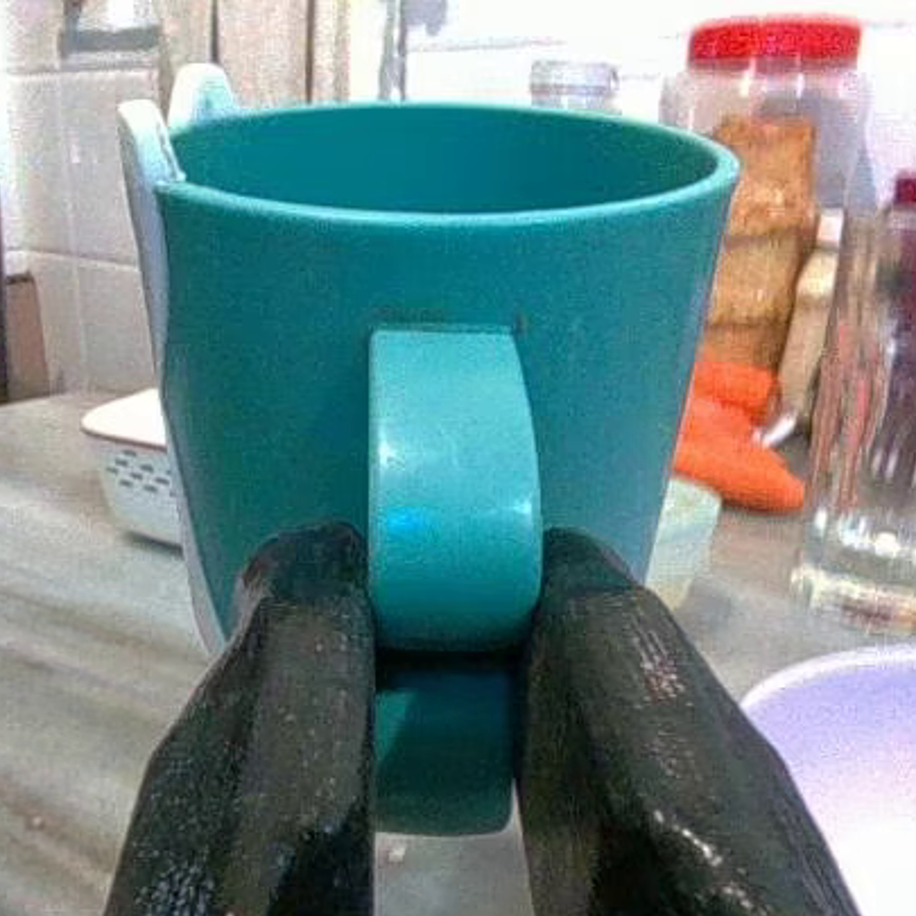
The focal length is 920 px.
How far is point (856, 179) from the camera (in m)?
0.63
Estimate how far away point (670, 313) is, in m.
0.11
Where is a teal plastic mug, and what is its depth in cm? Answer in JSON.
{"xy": [435, 433], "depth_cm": 8.2}
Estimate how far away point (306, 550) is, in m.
0.09
